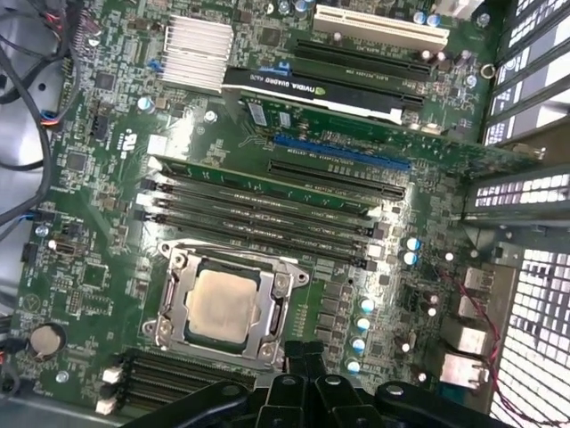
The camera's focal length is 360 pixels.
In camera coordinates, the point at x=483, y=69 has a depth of 232 mm.
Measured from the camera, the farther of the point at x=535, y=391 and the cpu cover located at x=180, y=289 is the cpu cover located at x=180, y=289.
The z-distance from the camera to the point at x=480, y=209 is 212 mm.
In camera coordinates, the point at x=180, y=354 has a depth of 238 mm.
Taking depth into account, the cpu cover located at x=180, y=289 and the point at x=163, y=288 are 13 mm apart.
